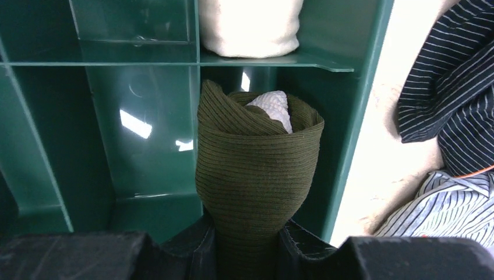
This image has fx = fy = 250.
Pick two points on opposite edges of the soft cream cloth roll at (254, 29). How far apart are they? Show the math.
True size ≈ 4.4 cm
Opposite edges: (200, 29), (297, 29)
Size in the image = 297 − 200 = 97 px
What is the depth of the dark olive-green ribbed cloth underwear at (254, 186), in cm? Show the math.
True size ≈ 4.4 cm
Opposite edges: (195, 176), (306, 196)
Size in the image = √((306 − 195)² + (196 − 176)²) = 113 px
Depth = focal length × true size ÷ size in the image = 250 × 4.4 ÷ 113 = 9.7 cm
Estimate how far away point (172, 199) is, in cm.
19.6
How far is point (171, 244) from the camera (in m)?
0.077
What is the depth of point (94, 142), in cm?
15.2
